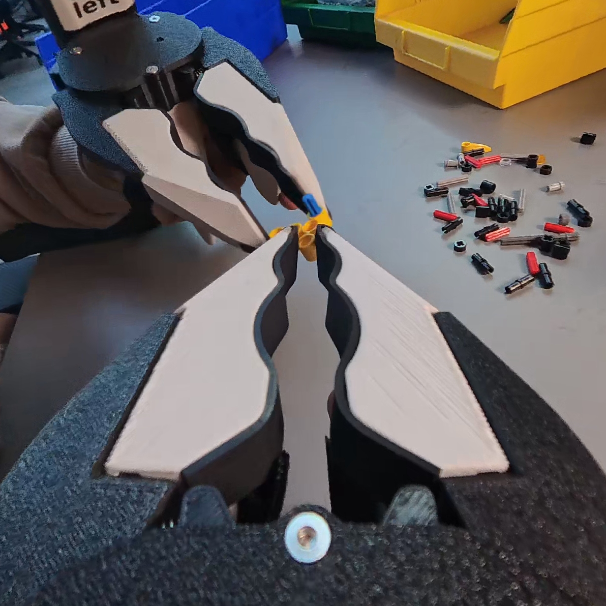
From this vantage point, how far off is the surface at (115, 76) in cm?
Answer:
Approx. 18.7 centimeters
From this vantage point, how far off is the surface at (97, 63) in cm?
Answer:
Approx. 19.1 centimeters
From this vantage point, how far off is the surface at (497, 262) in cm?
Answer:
Approx. 24.2 centimeters
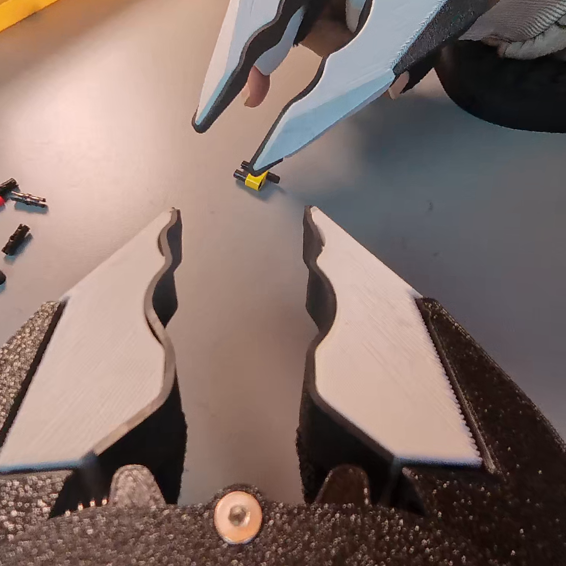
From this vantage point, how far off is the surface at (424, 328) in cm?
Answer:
Approx. 9.1 centimeters
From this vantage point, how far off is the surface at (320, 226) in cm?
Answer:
Approx. 12.4 centimeters
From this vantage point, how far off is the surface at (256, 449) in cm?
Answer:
Approx. 16.4 centimeters
